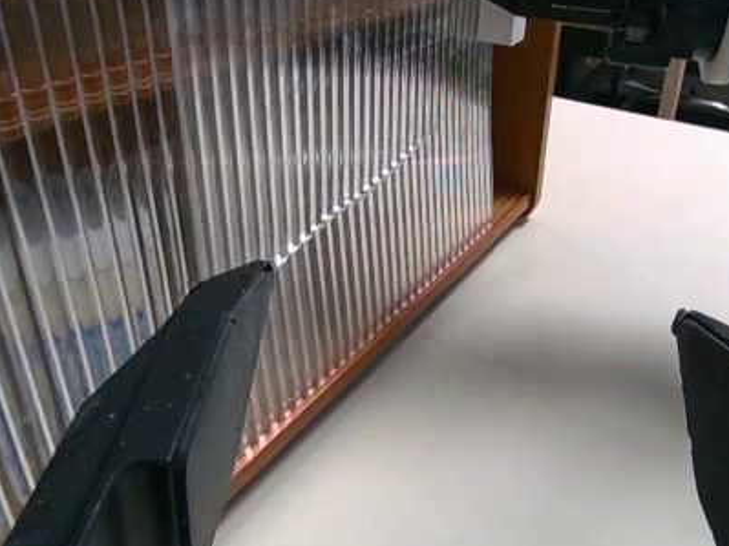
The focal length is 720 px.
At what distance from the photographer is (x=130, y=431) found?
0.072 m

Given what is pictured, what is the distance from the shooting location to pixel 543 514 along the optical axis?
27.7 centimetres

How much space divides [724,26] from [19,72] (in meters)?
0.271

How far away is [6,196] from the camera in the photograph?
0.170 metres

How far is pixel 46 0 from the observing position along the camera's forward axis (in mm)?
163

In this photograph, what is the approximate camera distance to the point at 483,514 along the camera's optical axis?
27.7 cm

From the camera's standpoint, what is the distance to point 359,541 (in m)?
0.268

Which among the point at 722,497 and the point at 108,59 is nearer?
the point at 722,497

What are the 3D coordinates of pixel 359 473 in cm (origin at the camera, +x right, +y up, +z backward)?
(-0.2, -8.1, -29.5)

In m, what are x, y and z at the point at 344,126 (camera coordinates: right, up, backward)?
(-0.007, 0.055, -0.270)

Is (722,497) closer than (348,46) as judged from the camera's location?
Yes

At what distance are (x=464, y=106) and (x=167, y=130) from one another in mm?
190

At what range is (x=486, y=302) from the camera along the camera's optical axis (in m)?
0.404

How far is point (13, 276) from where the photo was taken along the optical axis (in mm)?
177

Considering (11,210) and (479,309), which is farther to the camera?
(479,309)

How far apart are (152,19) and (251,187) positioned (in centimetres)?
6.4

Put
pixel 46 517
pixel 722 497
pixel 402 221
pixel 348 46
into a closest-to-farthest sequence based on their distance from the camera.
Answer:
pixel 46 517, pixel 722 497, pixel 348 46, pixel 402 221

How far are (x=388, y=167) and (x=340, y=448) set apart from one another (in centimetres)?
12.1

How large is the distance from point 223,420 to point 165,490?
0.047 ft

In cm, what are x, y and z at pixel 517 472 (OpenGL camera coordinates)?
(6.4, -8.2, -29.5)

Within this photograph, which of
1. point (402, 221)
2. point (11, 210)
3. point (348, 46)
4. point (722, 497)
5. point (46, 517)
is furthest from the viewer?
point (402, 221)

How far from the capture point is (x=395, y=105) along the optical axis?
0.296 meters

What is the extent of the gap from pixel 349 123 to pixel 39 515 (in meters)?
0.223
